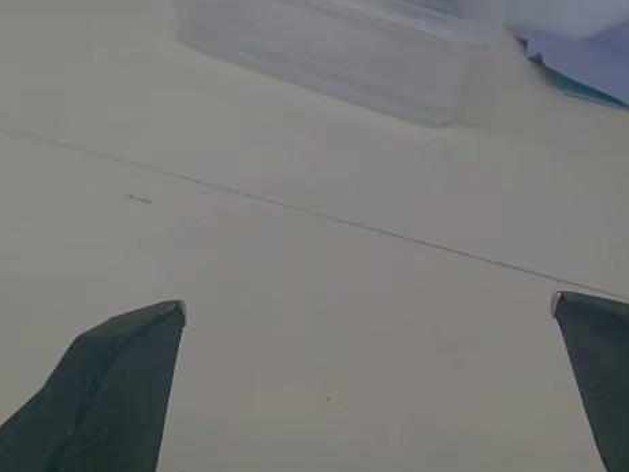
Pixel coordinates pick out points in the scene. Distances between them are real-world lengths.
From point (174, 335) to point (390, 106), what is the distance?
0.286 metres

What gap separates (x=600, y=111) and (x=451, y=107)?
190mm

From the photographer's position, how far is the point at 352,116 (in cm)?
34.1

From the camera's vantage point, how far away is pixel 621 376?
0.079 meters

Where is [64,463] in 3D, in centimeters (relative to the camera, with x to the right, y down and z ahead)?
(-2.8, 2.5, 5.8)

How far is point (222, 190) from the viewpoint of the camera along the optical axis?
252 millimetres

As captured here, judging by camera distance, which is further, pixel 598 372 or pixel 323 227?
pixel 323 227

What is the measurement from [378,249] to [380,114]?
0.139 metres

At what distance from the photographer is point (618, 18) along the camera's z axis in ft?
1.846

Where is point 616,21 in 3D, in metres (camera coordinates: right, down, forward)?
(0.321, -0.229, 0.565)

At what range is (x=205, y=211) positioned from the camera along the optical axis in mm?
238

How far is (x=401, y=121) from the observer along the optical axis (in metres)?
0.352

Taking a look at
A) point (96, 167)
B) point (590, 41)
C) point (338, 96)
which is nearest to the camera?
point (96, 167)

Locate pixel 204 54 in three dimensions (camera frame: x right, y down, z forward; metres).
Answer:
(-0.074, -0.122, 0.366)

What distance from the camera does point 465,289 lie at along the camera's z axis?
23.4 cm

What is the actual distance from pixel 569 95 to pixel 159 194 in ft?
1.298

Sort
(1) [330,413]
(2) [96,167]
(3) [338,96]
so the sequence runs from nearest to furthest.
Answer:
(1) [330,413] < (2) [96,167] < (3) [338,96]

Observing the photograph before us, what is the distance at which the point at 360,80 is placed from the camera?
14.23 inches

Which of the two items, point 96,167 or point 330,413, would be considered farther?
point 96,167

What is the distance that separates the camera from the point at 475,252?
0.259 meters

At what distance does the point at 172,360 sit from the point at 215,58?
0.999ft

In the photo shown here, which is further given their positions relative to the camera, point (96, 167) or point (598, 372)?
point (96, 167)
